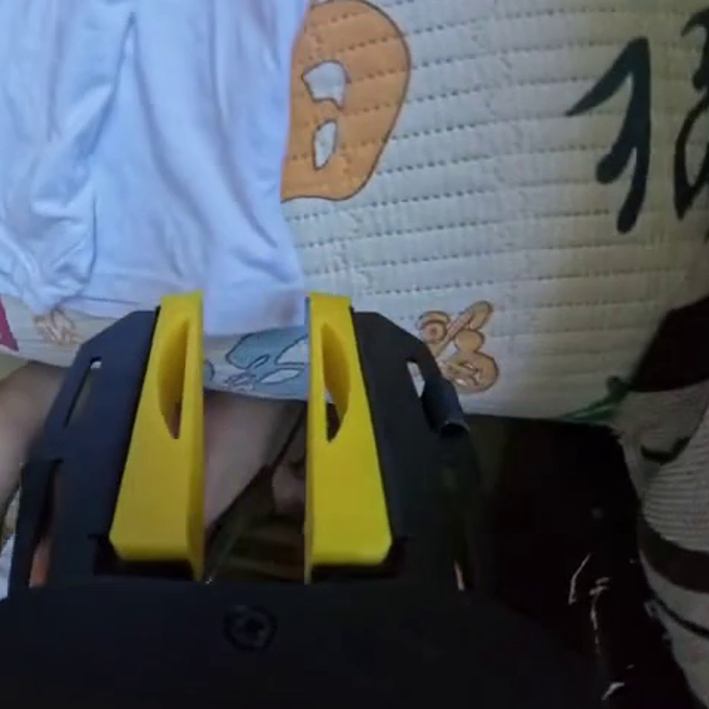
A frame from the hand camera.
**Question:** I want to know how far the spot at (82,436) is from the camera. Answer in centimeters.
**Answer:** about 6.8cm

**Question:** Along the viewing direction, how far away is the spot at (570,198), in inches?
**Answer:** about 5.7in

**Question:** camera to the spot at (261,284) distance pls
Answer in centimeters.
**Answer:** about 17.8cm

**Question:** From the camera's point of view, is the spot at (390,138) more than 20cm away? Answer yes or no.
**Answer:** no

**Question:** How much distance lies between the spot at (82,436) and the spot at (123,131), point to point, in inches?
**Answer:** about 6.2in

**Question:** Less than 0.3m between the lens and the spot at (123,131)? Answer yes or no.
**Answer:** yes

